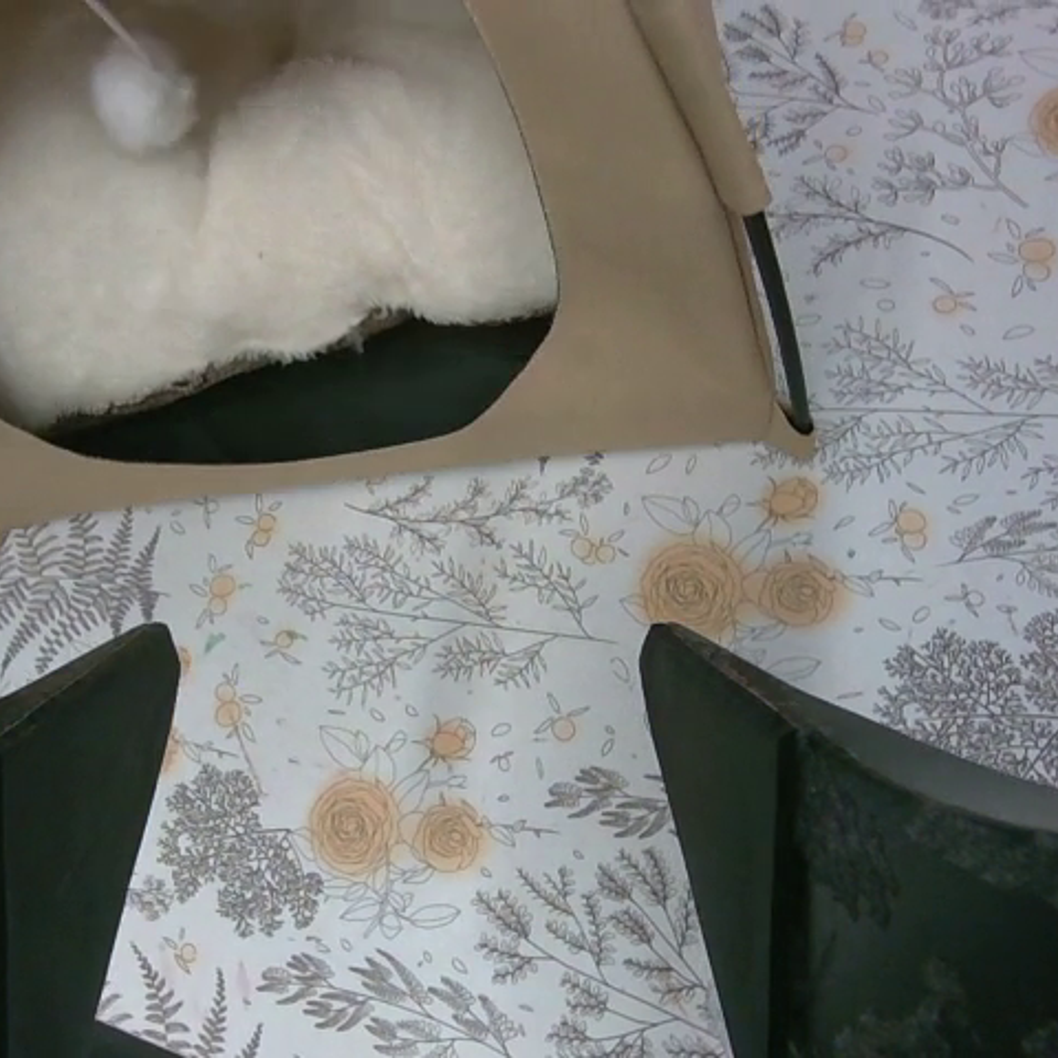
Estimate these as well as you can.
Tell me how wide the white pom-pom is.
Answer: 3.8 cm
